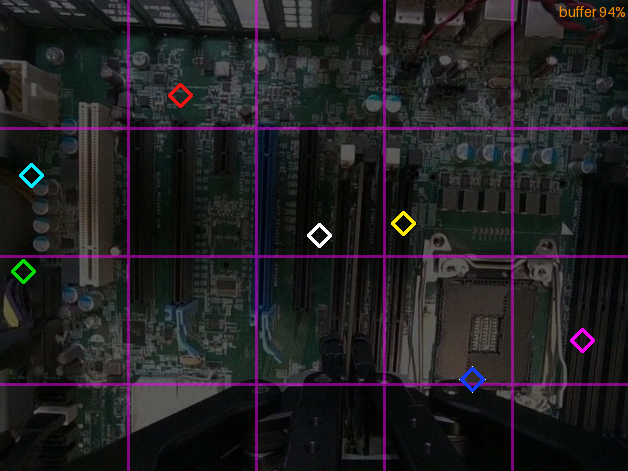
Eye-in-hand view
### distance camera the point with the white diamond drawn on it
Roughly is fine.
20 cm.

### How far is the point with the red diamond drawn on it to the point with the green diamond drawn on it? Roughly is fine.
Estimated: 11 cm.

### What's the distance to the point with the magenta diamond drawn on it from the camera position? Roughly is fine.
It's about 20 cm away.

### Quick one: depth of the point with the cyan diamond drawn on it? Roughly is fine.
That's 19 cm.

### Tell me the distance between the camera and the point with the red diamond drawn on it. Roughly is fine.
The depth is 19 cm.

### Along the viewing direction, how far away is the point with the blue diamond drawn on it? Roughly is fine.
Maybe 20 cm.

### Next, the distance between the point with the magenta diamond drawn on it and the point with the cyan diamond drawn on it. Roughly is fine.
I get 29 cm.

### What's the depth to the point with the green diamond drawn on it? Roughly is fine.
About 18 cm from the camera.

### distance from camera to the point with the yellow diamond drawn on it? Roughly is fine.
19 cm.

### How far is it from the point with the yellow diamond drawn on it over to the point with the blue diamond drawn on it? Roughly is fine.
Best guess: 9 cm.

